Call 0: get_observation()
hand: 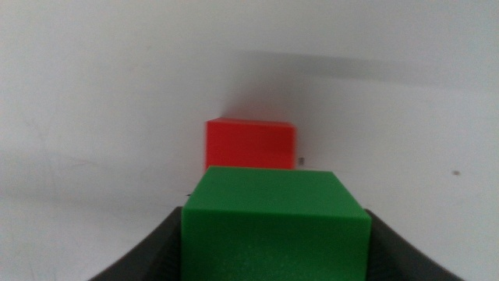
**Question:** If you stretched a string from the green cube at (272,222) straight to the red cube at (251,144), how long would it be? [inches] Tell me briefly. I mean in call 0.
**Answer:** Looks like 3.8 inches.

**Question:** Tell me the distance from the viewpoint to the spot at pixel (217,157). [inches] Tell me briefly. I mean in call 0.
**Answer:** Somewhere near 7.6 inches.

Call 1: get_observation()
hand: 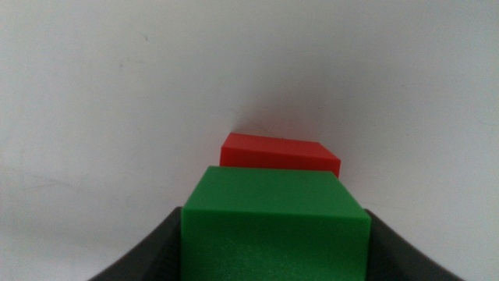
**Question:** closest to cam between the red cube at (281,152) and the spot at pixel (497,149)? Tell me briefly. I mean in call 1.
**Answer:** The red cube at (281,152) is in front.

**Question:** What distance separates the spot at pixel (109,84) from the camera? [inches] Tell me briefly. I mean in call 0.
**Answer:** Somewhere near 9.6 inches.

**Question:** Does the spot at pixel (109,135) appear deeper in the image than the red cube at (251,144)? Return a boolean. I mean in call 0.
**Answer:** true

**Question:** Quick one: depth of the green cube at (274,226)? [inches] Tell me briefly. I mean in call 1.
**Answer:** Roughly 3.8 inches from the viewpoint.

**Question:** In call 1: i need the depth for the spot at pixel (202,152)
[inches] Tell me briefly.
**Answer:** 7.7 inches, roughly.

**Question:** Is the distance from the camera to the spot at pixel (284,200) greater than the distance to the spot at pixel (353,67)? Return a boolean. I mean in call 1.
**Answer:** false

